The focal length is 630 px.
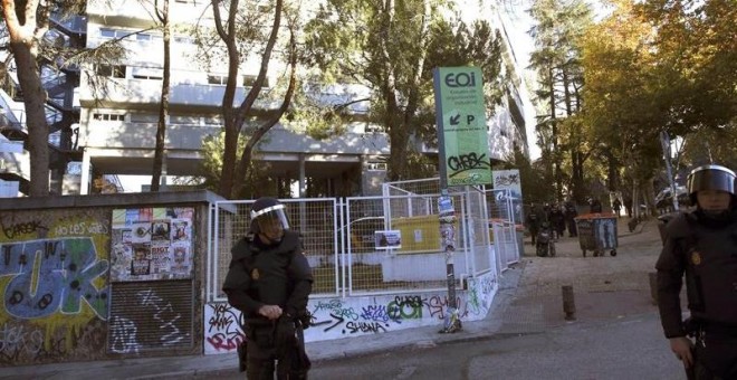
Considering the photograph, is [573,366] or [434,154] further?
[434,154]

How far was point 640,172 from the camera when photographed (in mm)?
32000

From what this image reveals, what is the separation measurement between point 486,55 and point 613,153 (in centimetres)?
1903

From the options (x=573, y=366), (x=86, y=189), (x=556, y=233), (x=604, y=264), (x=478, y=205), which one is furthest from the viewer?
(x=86, y=189)

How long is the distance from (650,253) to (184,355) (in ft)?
42.8

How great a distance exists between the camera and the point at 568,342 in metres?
8.19

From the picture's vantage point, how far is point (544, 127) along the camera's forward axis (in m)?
47.6

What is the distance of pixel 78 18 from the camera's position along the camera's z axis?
36.0 m

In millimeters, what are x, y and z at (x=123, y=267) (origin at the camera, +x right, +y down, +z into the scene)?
(-3831, 1213, 9891)

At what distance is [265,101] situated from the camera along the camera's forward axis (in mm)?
25094

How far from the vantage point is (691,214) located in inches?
134

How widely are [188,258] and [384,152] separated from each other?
29280 mm

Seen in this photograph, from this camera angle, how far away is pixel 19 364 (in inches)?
381

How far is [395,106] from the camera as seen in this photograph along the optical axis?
66.6ft

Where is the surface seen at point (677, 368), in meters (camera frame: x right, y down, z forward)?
(3.16, 1.82, 6.47)

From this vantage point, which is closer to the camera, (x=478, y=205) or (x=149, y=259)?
(x=149, y=259)

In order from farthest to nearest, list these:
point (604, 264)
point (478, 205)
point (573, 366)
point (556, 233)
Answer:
1. point (556, 233)
2. point (604, 264)
3. point (478, 205)
4. point (573, 366)

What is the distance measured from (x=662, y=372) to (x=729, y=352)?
361 cm

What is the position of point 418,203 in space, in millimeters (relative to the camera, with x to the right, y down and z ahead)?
(921, 259, 11734)

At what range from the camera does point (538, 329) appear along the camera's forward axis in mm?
9305

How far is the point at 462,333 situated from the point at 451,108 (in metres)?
3.40

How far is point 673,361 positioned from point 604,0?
14.2 meters

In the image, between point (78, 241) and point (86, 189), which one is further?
point (86, 189)
